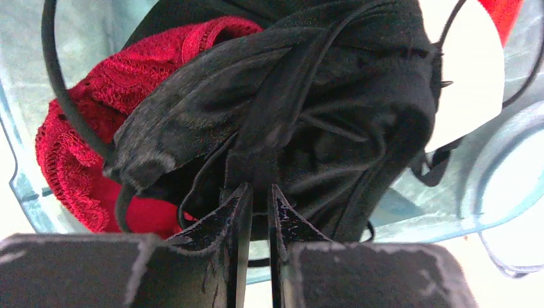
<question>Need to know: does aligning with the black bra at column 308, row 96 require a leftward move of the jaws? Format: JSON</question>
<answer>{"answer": false}</answer>
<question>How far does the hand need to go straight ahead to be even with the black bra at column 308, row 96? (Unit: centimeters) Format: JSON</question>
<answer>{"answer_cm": 2.2}</answer>
